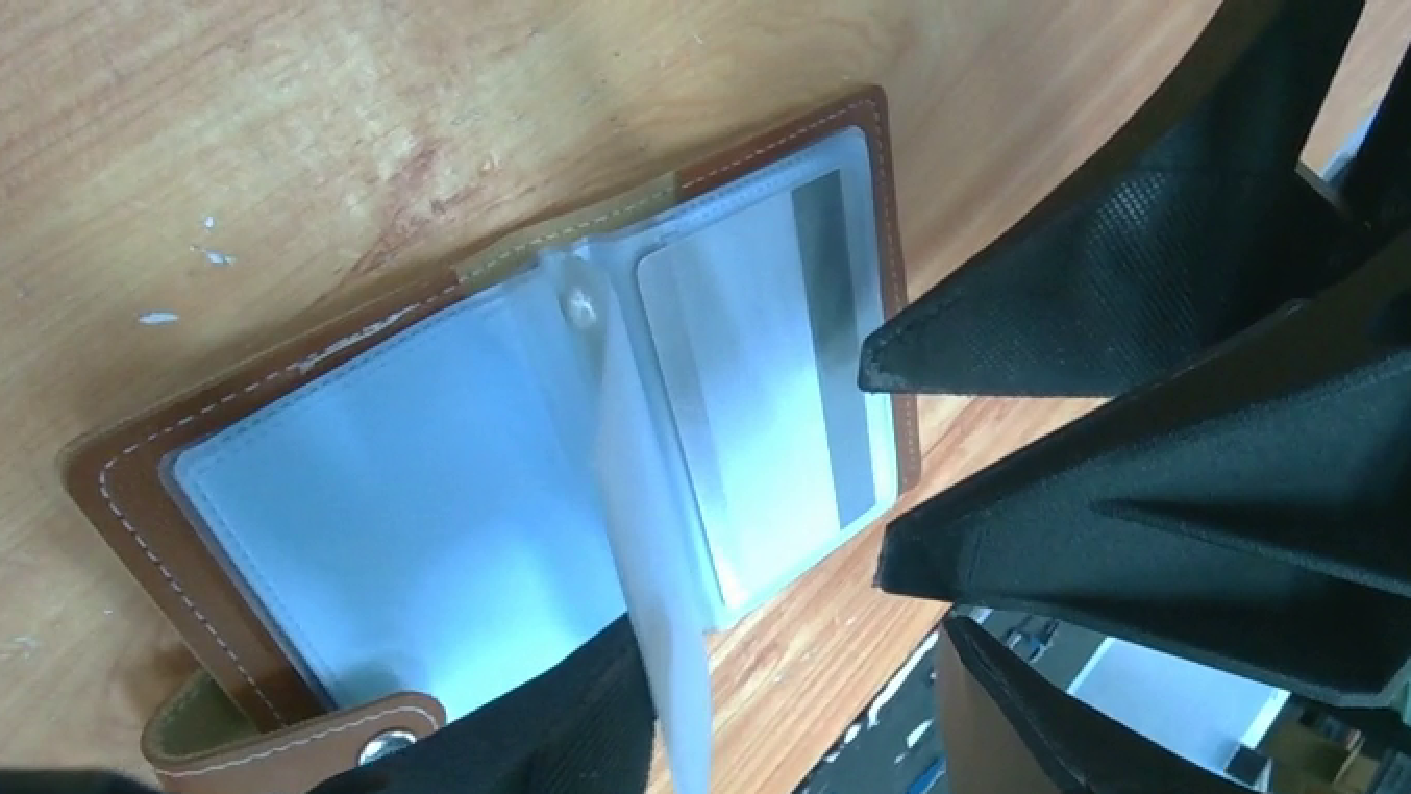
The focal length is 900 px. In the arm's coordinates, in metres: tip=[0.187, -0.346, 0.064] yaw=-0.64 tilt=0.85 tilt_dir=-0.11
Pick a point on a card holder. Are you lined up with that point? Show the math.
Card holder: pixel (253, 490)
Spot straight below the gripper: (664, 535)
Gap right in the picture ~ -0.064 m
Gap up in the picture ~ 0.029 m
Picture right, in the arm's axes = (cos(yaw), sin(yaw)) = (cos(-0.64), sin(-0.64)) = (0.802, -0.597)
Picture up, in the arm's axes = (-sin(yaw), cos(yaw)) = (0.597, 0.802)
Move = gap right * picture right + gap up * picture up = -0.064 * (0.802, -0.597) + 0.029 * (0.597, 0.802) = (-0.034, 0.061) m
Goal = tip + move = (0.187, -0.346) + (-0.034, 0.061) = (0.153, -0.285) m
Length of the move = sqrt((-0.034)**2 + 0.061**2) = 0.070 m
Lined up (within 0.02 m)? 0.070 >= 0.02, so no
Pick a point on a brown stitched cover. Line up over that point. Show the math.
Brown stitched cover: pixel (111, 463)
Spot straight below the gripper: (664, 535)
Gap right in the picture ~ -0.079 m
Gap up in the picture ~ 0.037 m
Picture right, in the arm's axes = (cos(yaw), sin(yaw)) = (cos(-0.64), sin(-0.64)) = (0.802, -0.597)
Picture up, in the arm's axes = (-sin(yaw), cos(yaw)) = (0.597, 0.802)
Move = gap right * picture right + gap up * picture up = -0.079 * (0.802, -0.597) + 0.037 * (0.597, 0.802) = (-0.041, 0.077) m
Goal = tip + move = (0.187, -0.346) + (-0.041, 0.077) = (0.146, -0.269) m
Length of the move = sqrt((-0.041)**2 + 0.077**2) = 0.087 m
Already lined up (within 0.02 m)? 0.087 >= 0.02, so no
